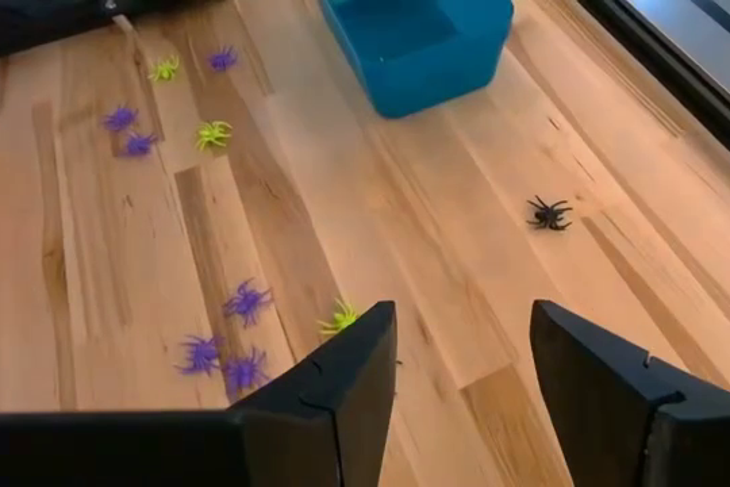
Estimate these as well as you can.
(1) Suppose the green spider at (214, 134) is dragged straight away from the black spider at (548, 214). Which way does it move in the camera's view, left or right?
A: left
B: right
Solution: A
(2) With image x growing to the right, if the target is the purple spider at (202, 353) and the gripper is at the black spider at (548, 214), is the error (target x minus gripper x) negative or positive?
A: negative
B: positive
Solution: A
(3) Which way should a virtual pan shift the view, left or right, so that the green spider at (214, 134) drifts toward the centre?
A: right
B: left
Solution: B
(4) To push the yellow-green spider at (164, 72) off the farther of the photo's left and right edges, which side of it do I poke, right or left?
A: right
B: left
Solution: B
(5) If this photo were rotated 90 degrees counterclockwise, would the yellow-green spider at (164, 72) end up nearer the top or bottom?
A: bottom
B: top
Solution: A
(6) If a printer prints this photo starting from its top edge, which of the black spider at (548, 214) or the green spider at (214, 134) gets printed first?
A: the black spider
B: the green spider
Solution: B
